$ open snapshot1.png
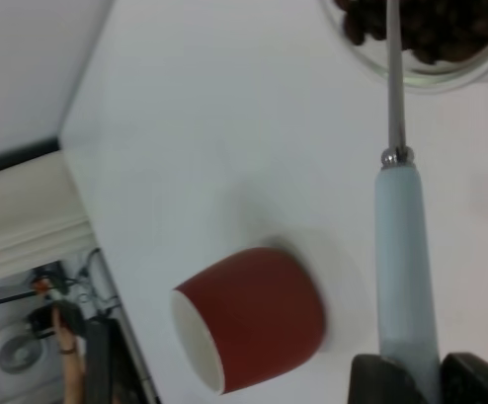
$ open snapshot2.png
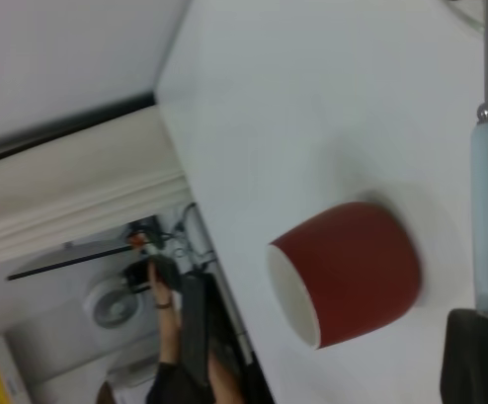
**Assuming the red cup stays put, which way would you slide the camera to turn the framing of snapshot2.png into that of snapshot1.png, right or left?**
Right.

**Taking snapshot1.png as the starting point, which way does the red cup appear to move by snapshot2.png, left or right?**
Right.

